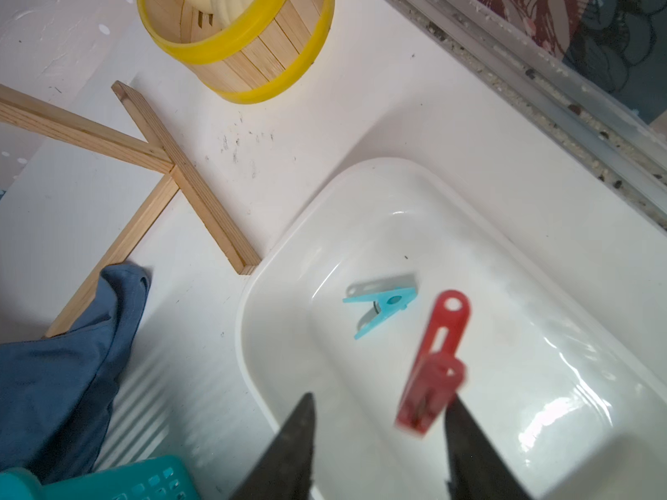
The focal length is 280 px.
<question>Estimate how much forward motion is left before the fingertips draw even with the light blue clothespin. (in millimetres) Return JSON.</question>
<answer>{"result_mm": 105}</answer>
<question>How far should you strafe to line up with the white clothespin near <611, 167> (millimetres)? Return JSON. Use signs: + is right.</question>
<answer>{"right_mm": null}</answer>
